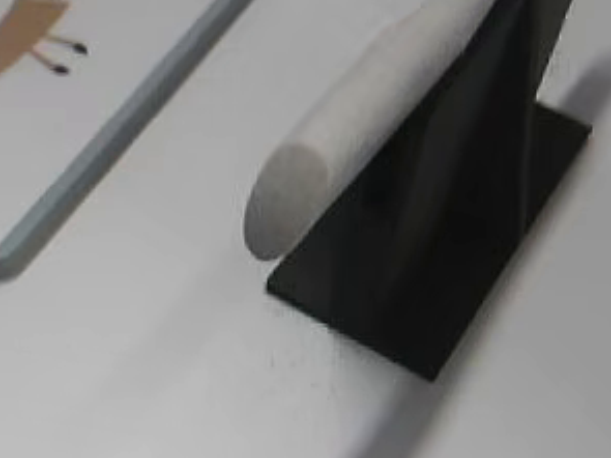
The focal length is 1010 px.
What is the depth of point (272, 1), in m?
0.492
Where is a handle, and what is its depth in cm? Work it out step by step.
Pixel: (377, 100)
Endpoints: (348, 70), (404, 119)
Span in the image = √((404 - 348)² + (119 - 70)²) = 74 px
Real span ≈ 2.0 cm
Depth = focal length × real span / span in the image = 1010 × 2.0 / 74 = 27.3 cm
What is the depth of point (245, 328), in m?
0.399
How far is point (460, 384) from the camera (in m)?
0.392
